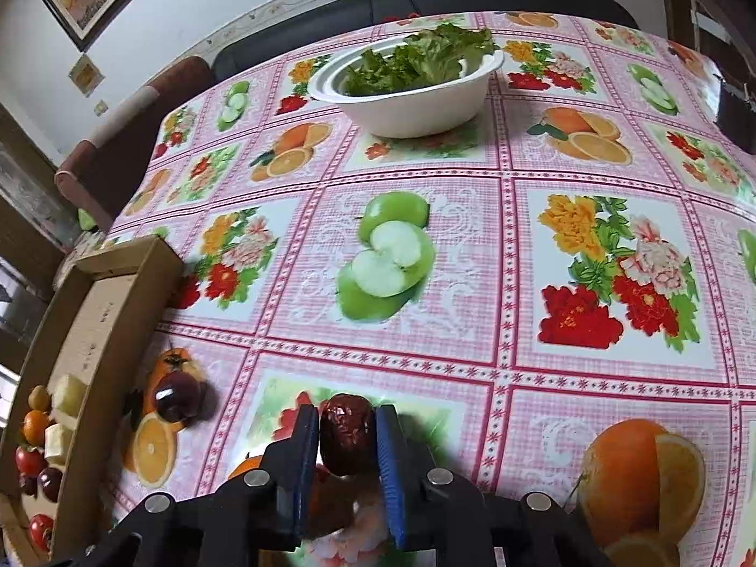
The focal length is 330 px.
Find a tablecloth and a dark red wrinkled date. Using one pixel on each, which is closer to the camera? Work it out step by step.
Tablecloth: pixel (443, 337), depth ≈ 13.6 cm
Dark red wrinkled date: pixel (346, 436), depth ≈ 11.5 cm
Depths: 11.5 < 13.6
Answer: dark red wrinkled date
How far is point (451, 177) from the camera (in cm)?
17.7
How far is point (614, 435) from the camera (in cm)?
8.9
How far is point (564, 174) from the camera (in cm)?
14.8
